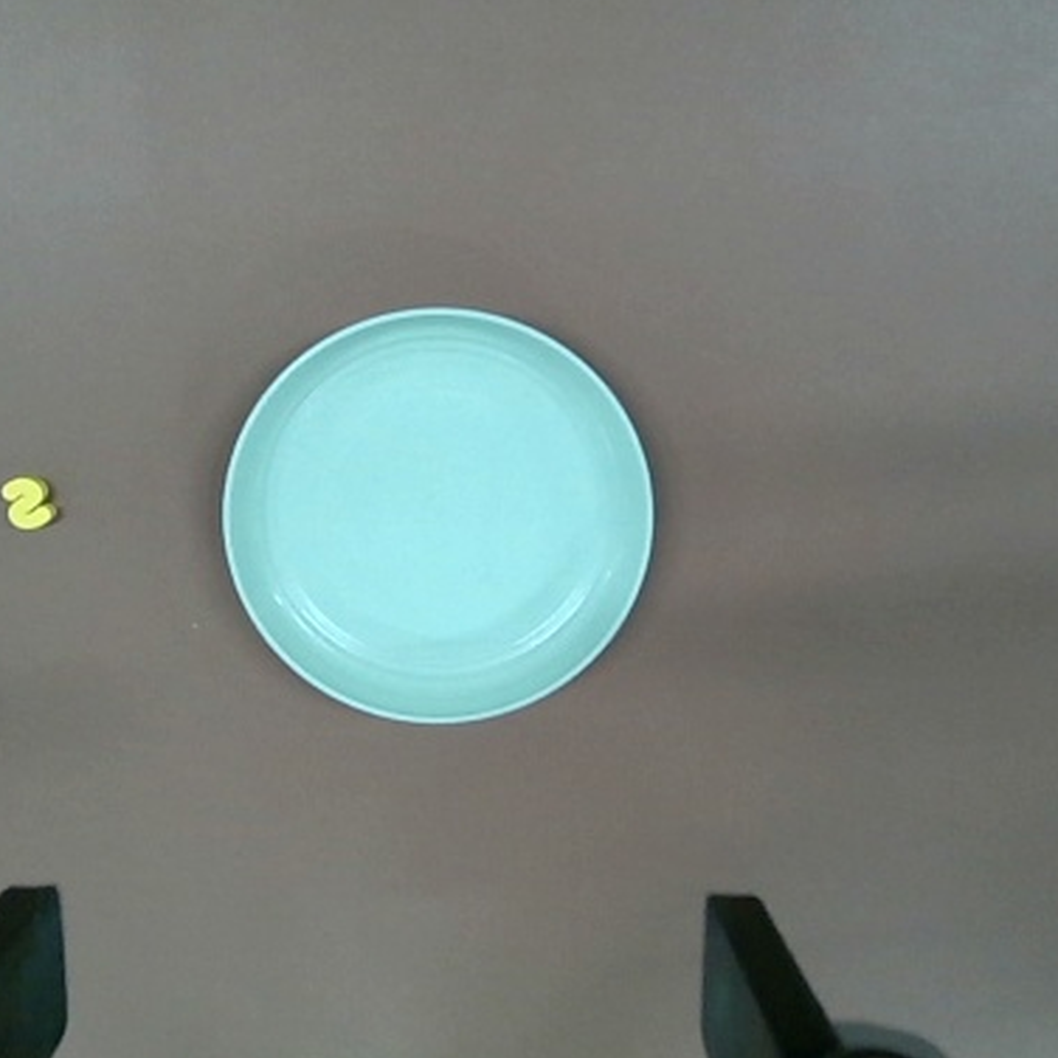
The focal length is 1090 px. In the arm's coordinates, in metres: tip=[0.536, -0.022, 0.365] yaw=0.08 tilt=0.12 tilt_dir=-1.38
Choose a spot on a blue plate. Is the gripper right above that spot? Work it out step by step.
Blue plate: pixel (437, 505)
Spot straight below the gripper: (424, 472)
Gap right in the picture ≈ 0.006 m
Gap up in the picture ≈ -0.017 m
Picture right, in the arm's axes = (cos(yaw), sin(yaw)) = (cos(0.08), sin(0.08)) = (0.997, 0.080)
Picture up, in the arm's axes = (-sin(yaw), cos(yaw)) = (-0.080, 0.997)
Move = gap right × picture right + gap up × picture up = 0.006 × (0.997, 0.080) + (-0.017) × (-0.080, 0.997) = (0.007, -0.016) m
Target = tip + move = (0.536, -0.022) + (0.007, -0.016) = (0.543, -0.038) m
Length of the move = √(0.007² + (-0.016)²) = 0.017 m
Lined up (within 0.02 m)? 0.017 < 0.02, so yes
